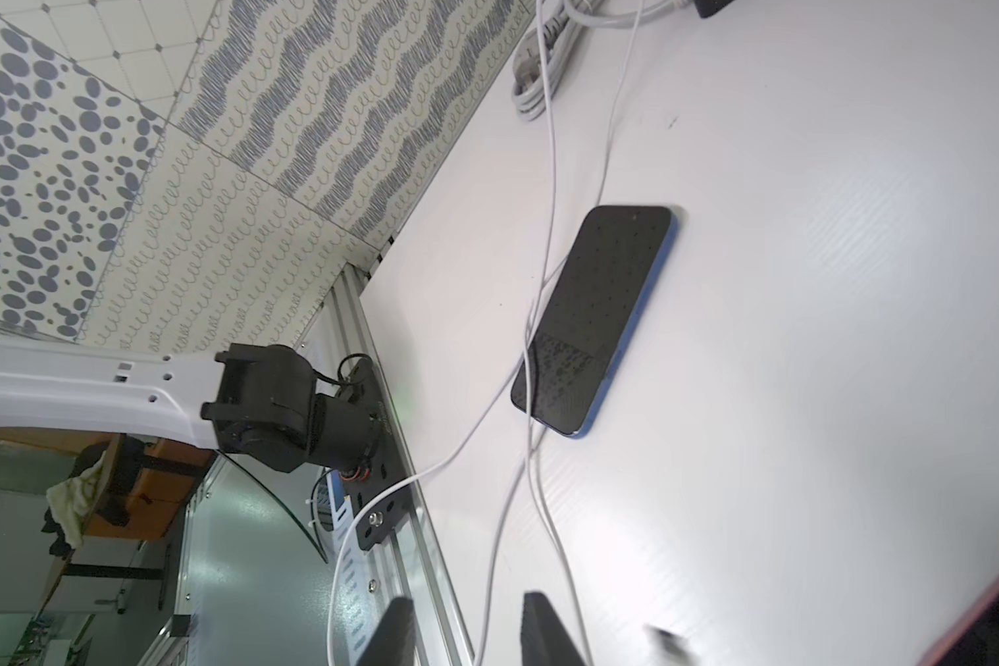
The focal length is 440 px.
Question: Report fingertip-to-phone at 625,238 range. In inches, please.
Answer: The fingertips are 10.1 inches from the phone at 625,238.

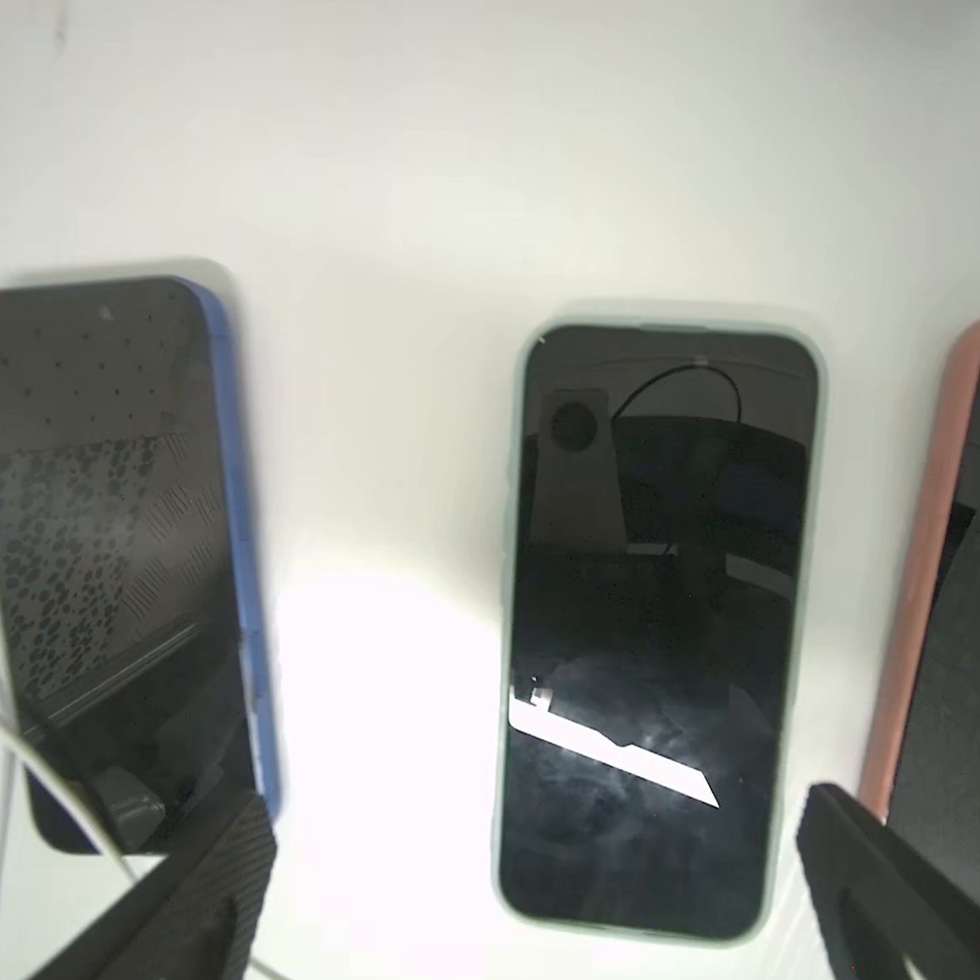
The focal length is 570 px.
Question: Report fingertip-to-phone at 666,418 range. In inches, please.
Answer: The fingertips are 3.5 inches from the phone at 666,418.

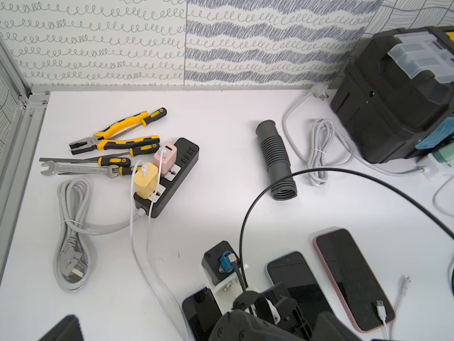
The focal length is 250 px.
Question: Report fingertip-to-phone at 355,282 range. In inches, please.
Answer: The fingertips are 16.6 inches from the phone at 355,282.

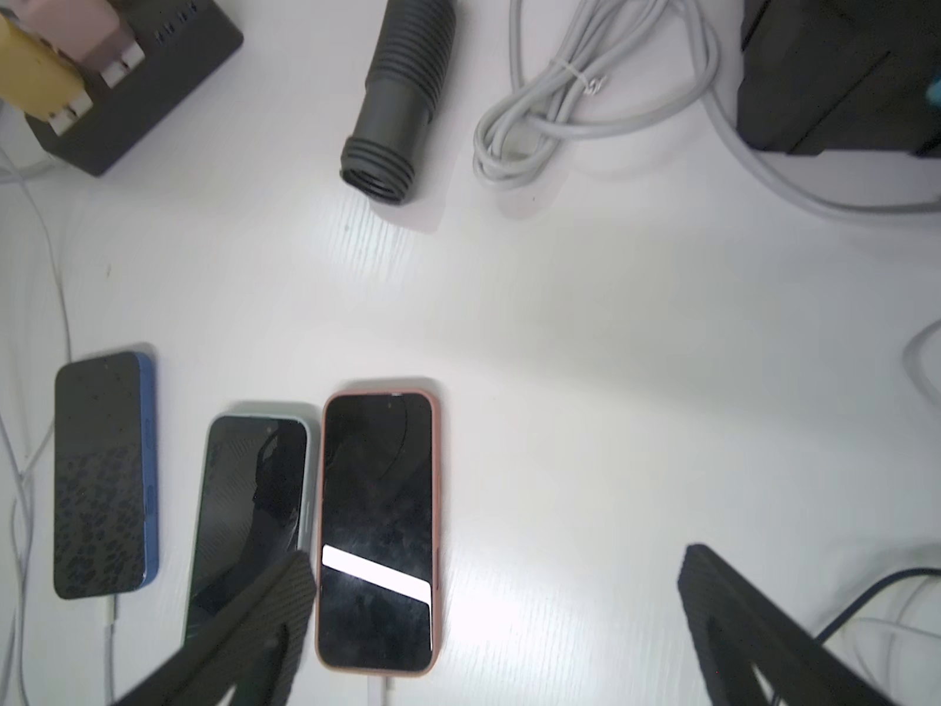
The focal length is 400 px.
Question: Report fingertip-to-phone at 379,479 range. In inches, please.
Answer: The fingertips are 6.4 inches from the phone at 379,479.

